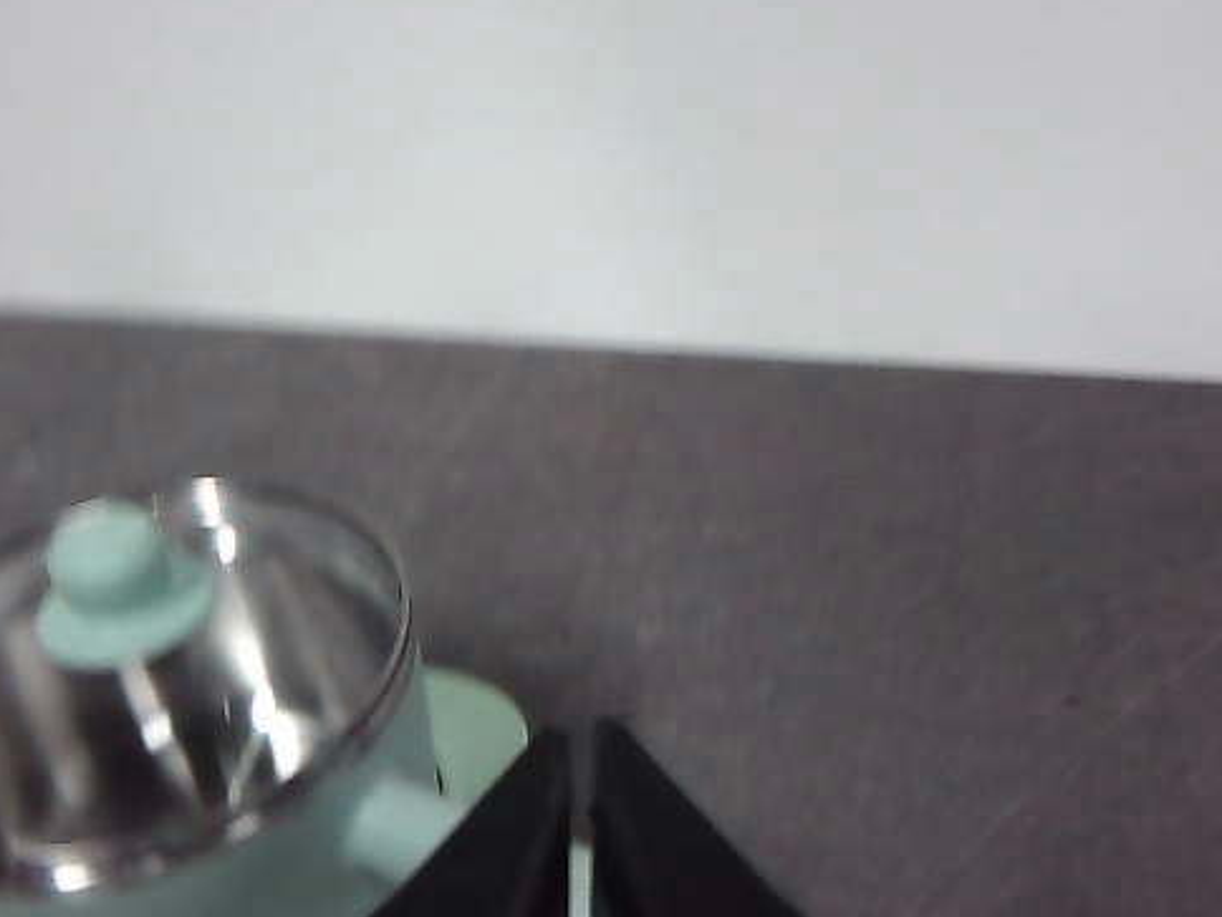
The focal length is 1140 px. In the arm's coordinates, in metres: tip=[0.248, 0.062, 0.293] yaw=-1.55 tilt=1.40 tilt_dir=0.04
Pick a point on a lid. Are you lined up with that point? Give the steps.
Lid: pixel (147, 670)
Where the gripper would land if it went straight down: below the image
Gap right in the image ~ -0.137 m
Gap up in the image ~ 0.166 m
Image right, in the arm's axes = (cos(yaw), sin(yaw)) = (cos(-1.55), sin(-1.55)) = (0.021, -1.000)
Image up, in the arm's axes = (-sin(yaw), cos(yaw)) = (1.000, 0.021)
Move = gap right * image right + gap up * image up = -0.137 * (0.021, -1.000) + 0.166 * (1.000, 0.021) = (0.163, 0.140) m
New position = tip + move = (0.248, 0.062) + (0.163, 0.140) = (0.411, 0.202) m
Distance to move = sqrt(0.163**2 + 0.140**2) = 0.215 m
Lined up (within 0.02 m)? 0.215 >= 0.02, so no
